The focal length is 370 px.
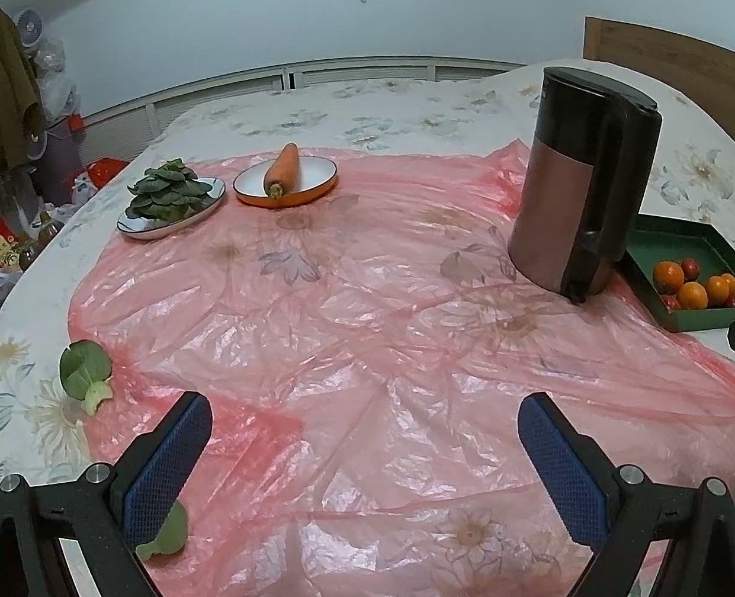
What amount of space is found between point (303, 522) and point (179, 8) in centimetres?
218.0

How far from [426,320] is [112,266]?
40.7cm

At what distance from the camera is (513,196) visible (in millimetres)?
483

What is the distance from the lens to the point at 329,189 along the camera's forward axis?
1.795 feet

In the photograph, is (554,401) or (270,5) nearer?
(554,401)

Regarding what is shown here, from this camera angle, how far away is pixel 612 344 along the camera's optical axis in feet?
0.94

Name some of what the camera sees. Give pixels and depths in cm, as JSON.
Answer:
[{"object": "carrot", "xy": [284, 175], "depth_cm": 50.2}]

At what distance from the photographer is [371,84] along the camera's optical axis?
1248mm

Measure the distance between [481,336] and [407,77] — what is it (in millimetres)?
1972

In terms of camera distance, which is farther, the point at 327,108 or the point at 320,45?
the point at 320,45

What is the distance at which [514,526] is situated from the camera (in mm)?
172

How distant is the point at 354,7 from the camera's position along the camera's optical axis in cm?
146.4

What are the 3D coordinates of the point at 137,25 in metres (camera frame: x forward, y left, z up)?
(1.232, 1.234, 1.462)

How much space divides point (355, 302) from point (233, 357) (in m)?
0.12

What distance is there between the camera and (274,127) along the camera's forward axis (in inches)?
33.57

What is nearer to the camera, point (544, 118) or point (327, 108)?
point (544, 118)

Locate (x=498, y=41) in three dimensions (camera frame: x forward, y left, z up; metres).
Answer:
(1.649, -0.782, 1.510)

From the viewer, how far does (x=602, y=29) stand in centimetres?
114.4
